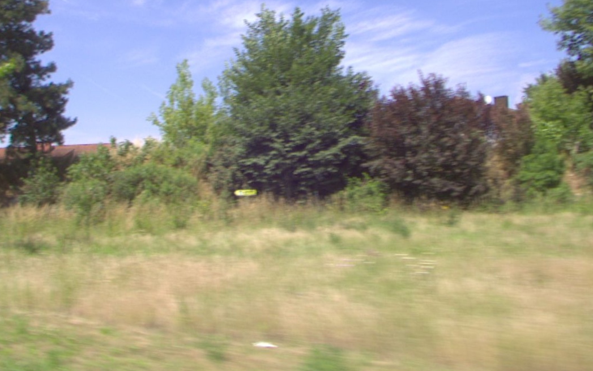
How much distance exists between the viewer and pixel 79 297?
6.75m

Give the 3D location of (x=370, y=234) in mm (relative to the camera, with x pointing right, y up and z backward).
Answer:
(1773, -1139, -13587)

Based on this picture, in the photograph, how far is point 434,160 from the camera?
1936 centimetres

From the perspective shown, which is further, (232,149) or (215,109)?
(215,109)

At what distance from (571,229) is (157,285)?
34.0ft

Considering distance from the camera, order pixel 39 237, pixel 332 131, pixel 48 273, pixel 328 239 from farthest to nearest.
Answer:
pixel 332 131 → pixel 39 237 → pixel 328 239 → pixel 48 273

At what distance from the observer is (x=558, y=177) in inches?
842

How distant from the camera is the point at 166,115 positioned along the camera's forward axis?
80.0 ft

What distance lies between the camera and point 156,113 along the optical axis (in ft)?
81.6

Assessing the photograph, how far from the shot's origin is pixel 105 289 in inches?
267

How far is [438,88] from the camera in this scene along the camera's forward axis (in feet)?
65.4

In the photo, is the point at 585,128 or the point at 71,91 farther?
the point at 585,128

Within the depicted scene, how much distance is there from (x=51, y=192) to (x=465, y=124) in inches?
601

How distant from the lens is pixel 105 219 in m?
17.7

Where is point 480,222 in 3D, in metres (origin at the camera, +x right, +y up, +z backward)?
(5.13, -1.00, -15.81)

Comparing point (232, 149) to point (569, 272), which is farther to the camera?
point (232, 149)

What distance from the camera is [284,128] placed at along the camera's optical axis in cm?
2130

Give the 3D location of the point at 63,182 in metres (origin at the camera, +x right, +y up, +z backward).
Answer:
(-9.77, 0.14, -22.86)

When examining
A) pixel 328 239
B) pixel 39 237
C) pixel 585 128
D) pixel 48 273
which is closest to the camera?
pixel 48 273

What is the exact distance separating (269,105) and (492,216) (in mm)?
8589

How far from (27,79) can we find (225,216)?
1106 centimetres

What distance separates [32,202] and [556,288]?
19.3 meters

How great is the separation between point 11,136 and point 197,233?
10520mm
